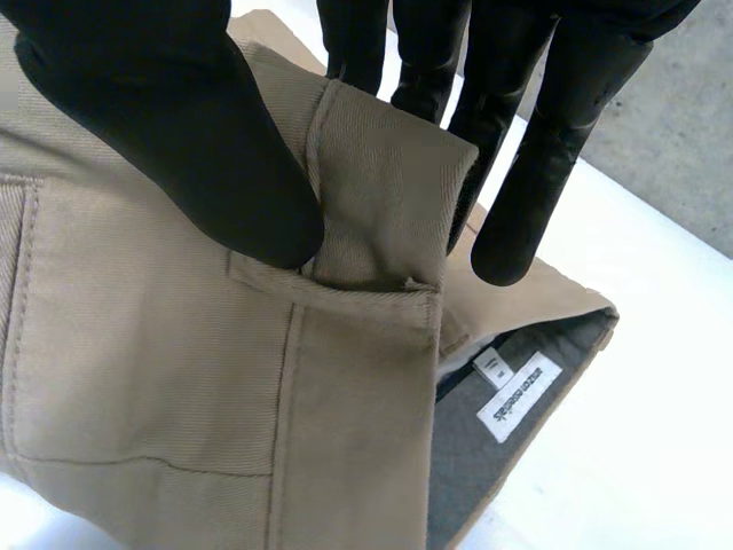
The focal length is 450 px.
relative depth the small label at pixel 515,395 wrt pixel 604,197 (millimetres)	-308
